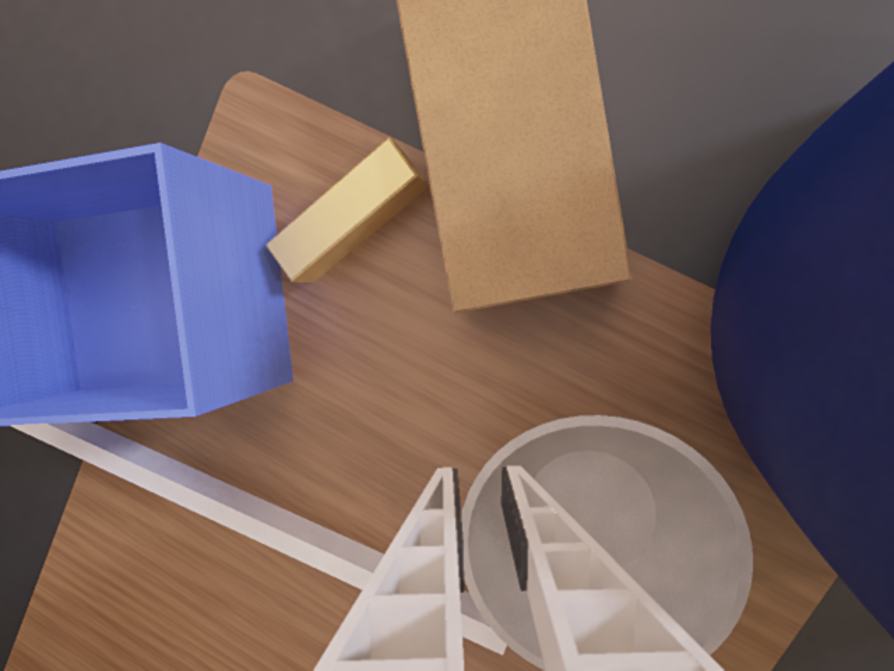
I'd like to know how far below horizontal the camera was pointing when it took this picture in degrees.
About 78 deg
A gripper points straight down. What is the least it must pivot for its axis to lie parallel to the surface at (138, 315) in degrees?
About 90 deg
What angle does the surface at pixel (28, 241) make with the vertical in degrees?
About 0 deg
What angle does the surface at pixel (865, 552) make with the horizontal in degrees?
About 88 deg
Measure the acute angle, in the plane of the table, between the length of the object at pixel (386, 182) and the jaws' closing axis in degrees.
About 36 deg
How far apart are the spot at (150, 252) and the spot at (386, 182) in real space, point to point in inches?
About 4.5 inches
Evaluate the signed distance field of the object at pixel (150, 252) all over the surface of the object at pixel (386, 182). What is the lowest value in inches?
About 0.2 inches
